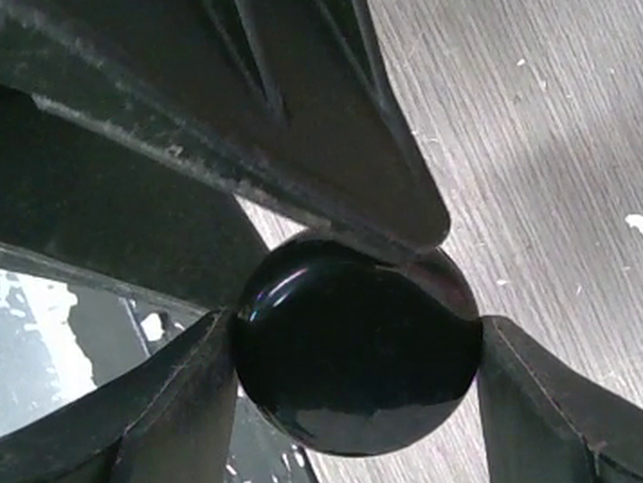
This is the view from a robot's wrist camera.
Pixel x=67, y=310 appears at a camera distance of 0.406 m.
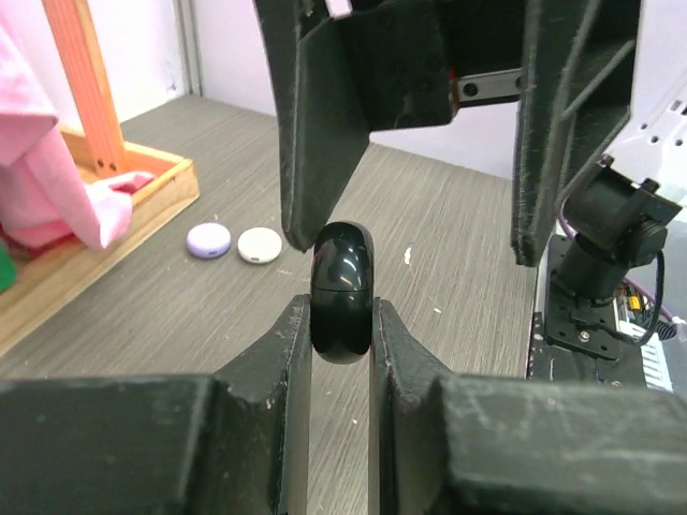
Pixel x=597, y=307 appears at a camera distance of 0.456 m.
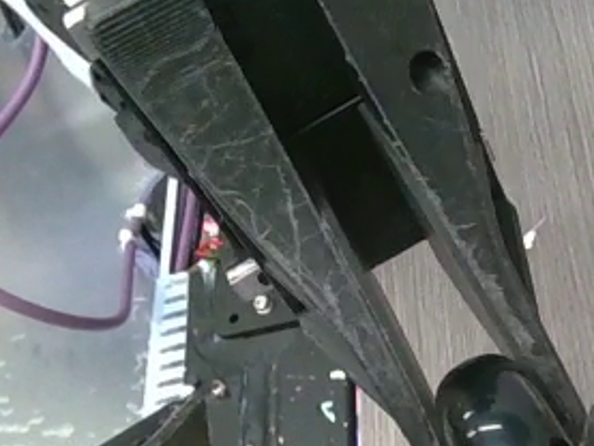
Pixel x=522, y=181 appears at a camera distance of 0.453 m.
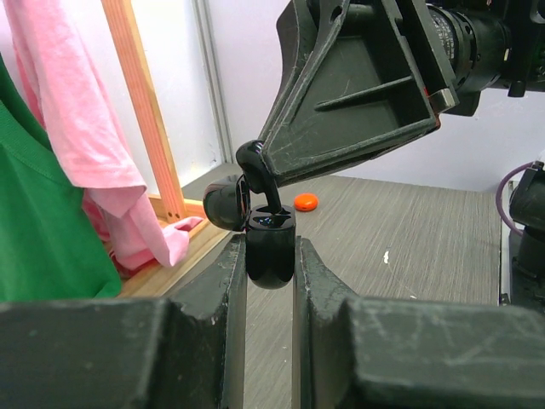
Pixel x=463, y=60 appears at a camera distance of 0.189 m.
